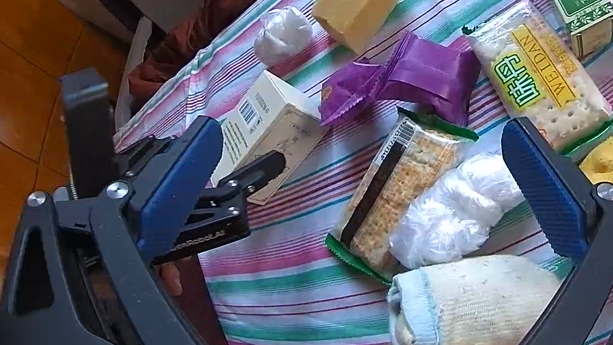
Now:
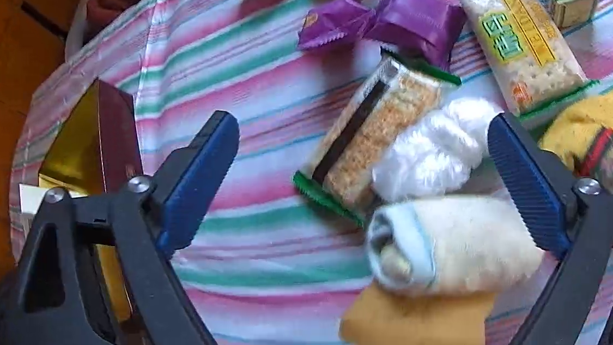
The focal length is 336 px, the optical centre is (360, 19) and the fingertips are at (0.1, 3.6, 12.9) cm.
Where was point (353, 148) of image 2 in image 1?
[375, 212]
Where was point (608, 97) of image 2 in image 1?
out of view
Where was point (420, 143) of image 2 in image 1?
[434, 209]
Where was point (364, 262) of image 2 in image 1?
[388, 321]
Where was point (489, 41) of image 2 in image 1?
[503, 88]
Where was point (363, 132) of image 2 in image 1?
[384, 196]
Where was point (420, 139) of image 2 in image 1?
[433, 205]
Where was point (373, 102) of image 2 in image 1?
[392, 165]
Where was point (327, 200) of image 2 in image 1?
[355, 261]
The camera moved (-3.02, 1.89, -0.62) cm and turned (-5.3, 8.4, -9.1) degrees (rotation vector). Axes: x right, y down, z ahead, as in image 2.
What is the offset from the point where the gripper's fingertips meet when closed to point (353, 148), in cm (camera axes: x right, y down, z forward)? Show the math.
Same point in image 1: (375, 212)
Lens distortion: noticeable, but triangulation still works here
With the camera's turn undone = (375, 212) rotated by (5.3, -8.4, 9.1) degrees = (299, 171)
Disparity in x = 299 − 353 = -54 px
Pixels from centre = 299 − 360 = -61 px
Depth = (focal length × move right − pixels from centre × move ahead) ÷ disparity = (336 × (-3.02) − (-61) × (-0.62)) ÷ (-54) = (-1014.72 − 37.82) ÷ (-54) = -1052.54 ÷ (-54) = 19.5 cm
Right of the camera ≈ -0.4 cm
Down from the camera ≈ 7.8 cm
From the fingertips = (right, down, depth) − fingertips = (-0.4, 7.8, 19.5) − (0.1, 3.6, 12.9) = (-0.5, 4.2, 6.6) cm
Would the fingertips close on that exact spot? no
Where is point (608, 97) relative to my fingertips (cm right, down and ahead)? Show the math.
Same point in image 1: out of view, so can't triangulate
Depth by eye ≈ 14.1 cm
Right of the camera ≈ 13.4 cm
Down from the camera ≈ 4.2 cm
From the fingertips = (right, down, depth) − fingertips = (13.4, 4.2, 14.1) − (0.1, 3.6, 12.9) = (13.3, 0.6, 1.2) cm
Would the fingertips close on that exact spot? no
